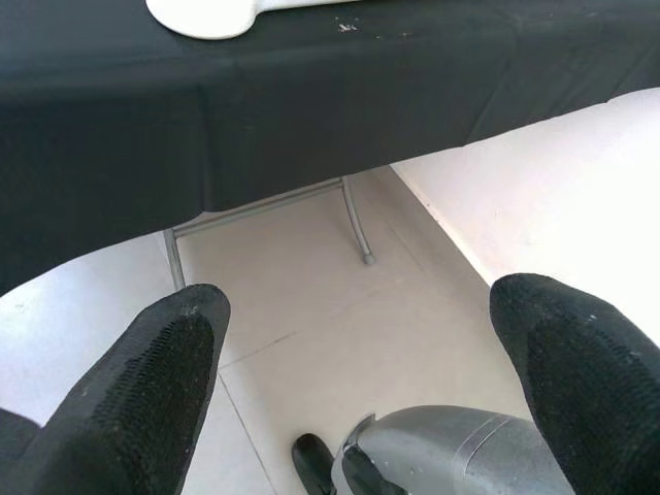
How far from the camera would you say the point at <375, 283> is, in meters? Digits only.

1.06

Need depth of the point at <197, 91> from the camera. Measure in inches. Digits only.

9

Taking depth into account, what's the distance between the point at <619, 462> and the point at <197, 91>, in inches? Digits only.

9

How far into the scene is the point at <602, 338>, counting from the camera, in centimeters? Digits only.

7

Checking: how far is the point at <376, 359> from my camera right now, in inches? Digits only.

37

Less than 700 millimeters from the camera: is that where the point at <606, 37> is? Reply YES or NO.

YES

